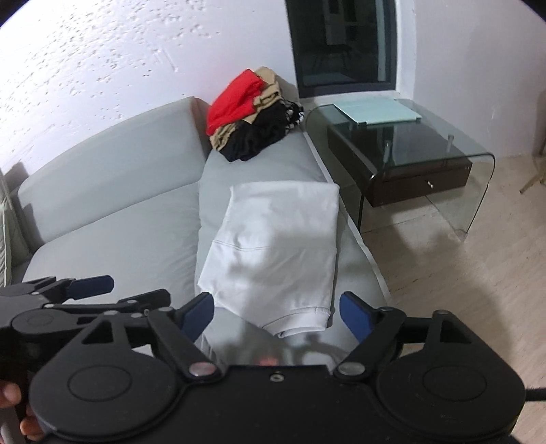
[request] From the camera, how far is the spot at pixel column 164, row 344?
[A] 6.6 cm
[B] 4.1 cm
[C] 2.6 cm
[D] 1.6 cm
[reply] A
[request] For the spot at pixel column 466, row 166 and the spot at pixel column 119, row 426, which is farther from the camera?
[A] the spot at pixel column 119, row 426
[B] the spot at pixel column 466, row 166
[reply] B
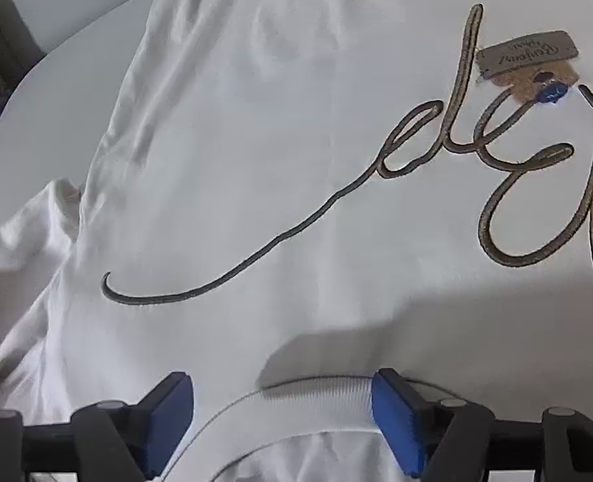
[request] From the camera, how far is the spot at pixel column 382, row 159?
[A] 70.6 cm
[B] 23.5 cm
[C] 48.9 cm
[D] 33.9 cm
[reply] B
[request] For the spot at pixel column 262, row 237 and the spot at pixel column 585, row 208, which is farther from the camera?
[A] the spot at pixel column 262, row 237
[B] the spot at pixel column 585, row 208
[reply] A
